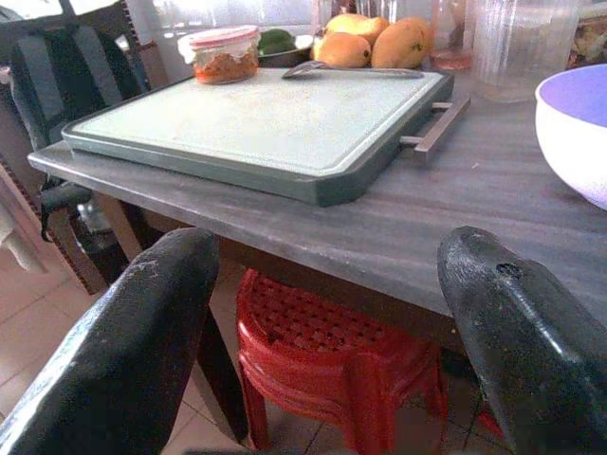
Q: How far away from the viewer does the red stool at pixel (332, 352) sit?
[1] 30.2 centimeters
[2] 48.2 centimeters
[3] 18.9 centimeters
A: [2] 48.2 centimeters
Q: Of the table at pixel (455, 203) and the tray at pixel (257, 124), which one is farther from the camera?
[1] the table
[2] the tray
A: [2] the tray
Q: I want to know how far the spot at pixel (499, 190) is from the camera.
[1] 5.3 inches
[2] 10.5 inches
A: [2] 10.5 inches
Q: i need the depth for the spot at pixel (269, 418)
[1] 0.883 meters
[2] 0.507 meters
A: [1] 0.883 meters
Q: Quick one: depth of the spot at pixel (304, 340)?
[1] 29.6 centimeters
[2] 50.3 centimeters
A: [2] 50.3 centimeters
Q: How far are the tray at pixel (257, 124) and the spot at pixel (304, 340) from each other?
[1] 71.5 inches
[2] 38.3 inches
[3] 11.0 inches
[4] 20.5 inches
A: [3] 11.0 inches
